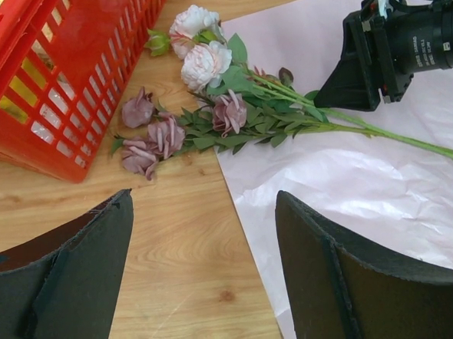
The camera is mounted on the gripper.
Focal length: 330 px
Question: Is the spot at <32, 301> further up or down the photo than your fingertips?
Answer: down

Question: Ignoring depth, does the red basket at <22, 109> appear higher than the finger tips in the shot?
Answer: yes

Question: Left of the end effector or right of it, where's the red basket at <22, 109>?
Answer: left

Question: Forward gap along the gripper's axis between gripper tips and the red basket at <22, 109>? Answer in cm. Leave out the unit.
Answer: 9.1

